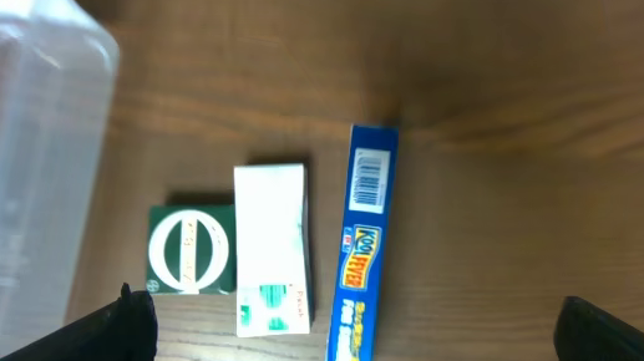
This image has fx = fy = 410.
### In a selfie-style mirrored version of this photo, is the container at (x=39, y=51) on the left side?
no

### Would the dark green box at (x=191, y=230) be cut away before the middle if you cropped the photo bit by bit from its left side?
yes

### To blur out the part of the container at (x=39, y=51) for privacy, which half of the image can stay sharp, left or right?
right

